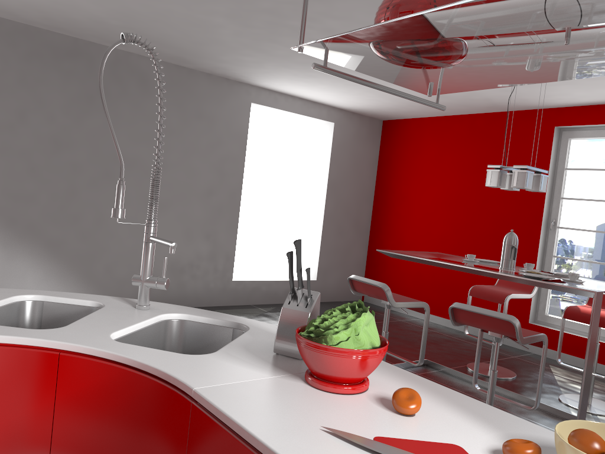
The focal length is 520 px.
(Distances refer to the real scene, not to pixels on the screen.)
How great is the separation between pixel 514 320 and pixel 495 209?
3586 mm

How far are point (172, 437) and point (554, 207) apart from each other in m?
5.34

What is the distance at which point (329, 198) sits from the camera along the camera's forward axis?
7001 mm

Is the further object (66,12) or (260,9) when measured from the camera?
(66,12)

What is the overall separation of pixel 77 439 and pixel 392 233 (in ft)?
20.1

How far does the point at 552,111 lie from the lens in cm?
555

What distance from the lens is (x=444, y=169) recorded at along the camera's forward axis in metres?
6.59

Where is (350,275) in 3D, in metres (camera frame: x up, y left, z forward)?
(-0.68, -0.67, 7.39)

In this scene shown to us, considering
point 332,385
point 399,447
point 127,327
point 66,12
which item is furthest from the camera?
point 66,12

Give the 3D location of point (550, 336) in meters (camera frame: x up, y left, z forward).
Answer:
(-1.13, -2.57, 5.43)

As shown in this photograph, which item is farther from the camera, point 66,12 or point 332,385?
point 66,12

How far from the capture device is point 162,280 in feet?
5.93

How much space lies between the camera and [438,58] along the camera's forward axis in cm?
104

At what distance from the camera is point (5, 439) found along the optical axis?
1.38 meters

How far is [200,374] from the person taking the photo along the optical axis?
1239 millimetres

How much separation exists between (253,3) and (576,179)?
384 cm

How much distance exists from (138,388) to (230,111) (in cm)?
498

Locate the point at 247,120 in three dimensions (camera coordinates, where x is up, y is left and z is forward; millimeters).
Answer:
(1234, 643, 6097)

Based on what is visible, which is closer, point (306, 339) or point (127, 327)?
point (306, 339)

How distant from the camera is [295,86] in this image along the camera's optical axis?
5.91 metres

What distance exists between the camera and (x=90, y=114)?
5.02 metres

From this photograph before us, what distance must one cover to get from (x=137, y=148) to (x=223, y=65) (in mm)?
1210

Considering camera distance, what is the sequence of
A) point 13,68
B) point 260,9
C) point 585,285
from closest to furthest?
1. point 585,285
2. point 260,9
3. point 13,68
